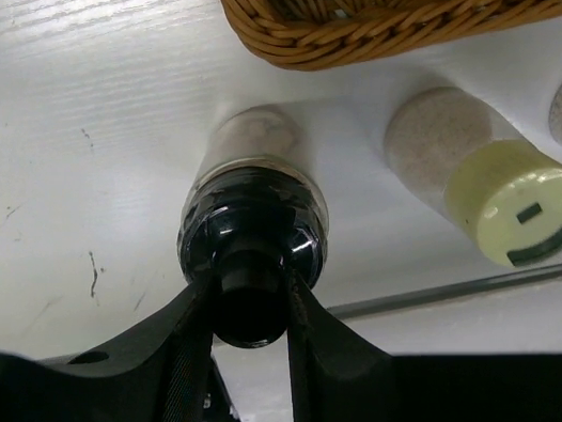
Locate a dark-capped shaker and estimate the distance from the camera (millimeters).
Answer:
(251, 235), 151 millimeters

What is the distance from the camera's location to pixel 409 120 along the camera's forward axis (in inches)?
9.55

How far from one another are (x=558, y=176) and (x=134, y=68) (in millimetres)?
212

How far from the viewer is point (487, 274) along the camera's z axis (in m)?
0.321

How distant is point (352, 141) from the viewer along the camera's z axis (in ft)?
0.864

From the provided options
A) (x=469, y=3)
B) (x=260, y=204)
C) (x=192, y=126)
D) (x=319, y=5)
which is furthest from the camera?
(x=192, y=126)

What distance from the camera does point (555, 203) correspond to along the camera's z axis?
170mm

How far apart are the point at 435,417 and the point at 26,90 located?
0.269 meters

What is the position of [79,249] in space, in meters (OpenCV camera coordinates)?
(-0.140, 0.027, 0.285)

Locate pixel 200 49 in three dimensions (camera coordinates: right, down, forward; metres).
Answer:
(-0.044, -0.088, 0.232)

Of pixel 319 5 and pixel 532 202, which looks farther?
pixel 319 5

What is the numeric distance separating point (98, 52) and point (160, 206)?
0.098 m

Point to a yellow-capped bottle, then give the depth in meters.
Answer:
[486, 175], 0.175 meters

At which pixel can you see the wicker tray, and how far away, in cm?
(374, 21), 17.6 cm

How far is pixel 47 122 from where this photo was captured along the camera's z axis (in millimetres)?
243

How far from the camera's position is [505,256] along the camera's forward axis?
18.0 centimetres

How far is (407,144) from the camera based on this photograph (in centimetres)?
23.8

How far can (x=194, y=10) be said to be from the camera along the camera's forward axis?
222 mm

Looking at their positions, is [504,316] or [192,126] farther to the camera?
[504,316]

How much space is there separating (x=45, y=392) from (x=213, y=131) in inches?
8.87
